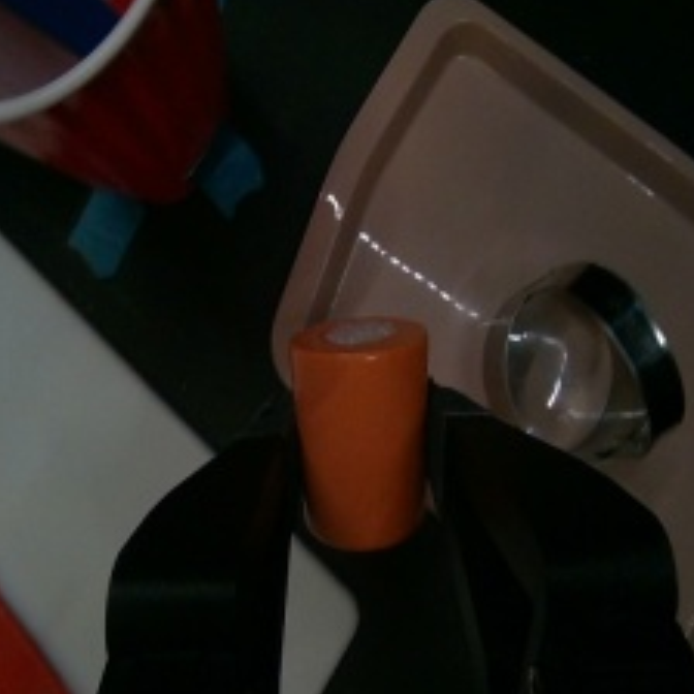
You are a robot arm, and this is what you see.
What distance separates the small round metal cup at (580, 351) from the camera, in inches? Close to 7.5 inches.
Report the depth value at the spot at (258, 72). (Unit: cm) Somewhere near 21.1 centimetres.
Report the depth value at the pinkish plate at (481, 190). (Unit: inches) About 8.0 inches from the camera.
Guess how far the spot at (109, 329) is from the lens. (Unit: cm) About 20.3 centimetres.
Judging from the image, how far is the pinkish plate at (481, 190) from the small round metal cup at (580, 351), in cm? 6.3 centimetres or so.
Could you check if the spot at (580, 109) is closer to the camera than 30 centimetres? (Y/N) Y
